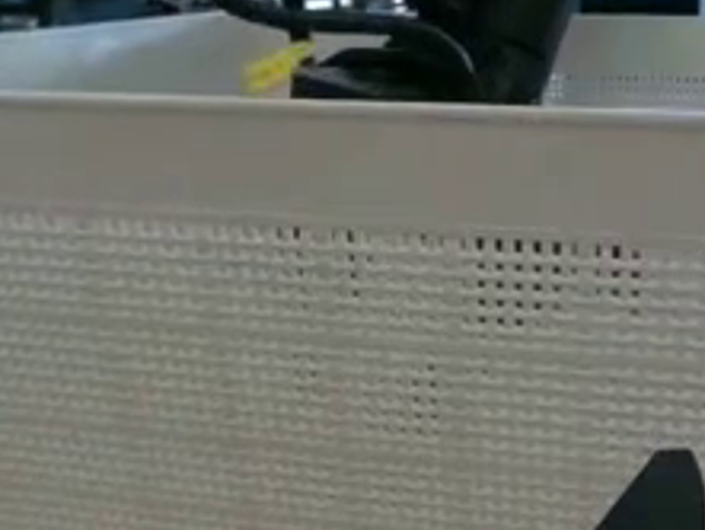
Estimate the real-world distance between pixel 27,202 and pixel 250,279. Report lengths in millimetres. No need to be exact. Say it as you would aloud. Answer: fifty-two millimetres
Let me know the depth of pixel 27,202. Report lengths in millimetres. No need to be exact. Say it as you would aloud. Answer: two hundred forty-three millimetres
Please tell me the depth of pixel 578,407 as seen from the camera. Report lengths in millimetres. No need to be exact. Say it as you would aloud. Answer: two hundred seven millimetres
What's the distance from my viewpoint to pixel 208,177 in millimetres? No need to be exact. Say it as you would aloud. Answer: two hundred twenty-two millimetres
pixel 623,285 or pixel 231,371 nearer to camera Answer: pixel 623,285
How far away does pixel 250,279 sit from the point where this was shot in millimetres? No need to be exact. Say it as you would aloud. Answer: two hundred twenty-eight millimetres
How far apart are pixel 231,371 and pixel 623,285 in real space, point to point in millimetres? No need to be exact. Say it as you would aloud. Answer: ninety-one millimetres
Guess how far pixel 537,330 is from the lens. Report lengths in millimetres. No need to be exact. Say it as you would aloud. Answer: two hundred five millimetres
